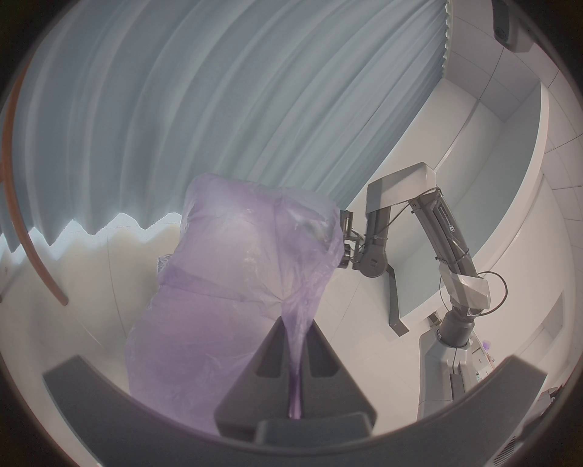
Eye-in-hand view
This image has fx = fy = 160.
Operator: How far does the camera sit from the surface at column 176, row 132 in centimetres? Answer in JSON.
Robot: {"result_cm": 35.2}
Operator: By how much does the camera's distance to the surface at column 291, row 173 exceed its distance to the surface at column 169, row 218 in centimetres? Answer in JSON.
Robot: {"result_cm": 30.5}
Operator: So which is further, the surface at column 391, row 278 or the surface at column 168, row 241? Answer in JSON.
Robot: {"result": "surface at column 391, row 278"}
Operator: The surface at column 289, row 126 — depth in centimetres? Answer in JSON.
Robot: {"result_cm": 59.8}
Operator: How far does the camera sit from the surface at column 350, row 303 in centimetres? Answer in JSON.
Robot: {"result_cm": 89.1}
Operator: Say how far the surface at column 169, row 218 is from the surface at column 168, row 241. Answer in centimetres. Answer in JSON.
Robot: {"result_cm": 13.2}
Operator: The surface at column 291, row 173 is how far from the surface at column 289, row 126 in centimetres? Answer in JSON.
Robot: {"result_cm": 32.0}
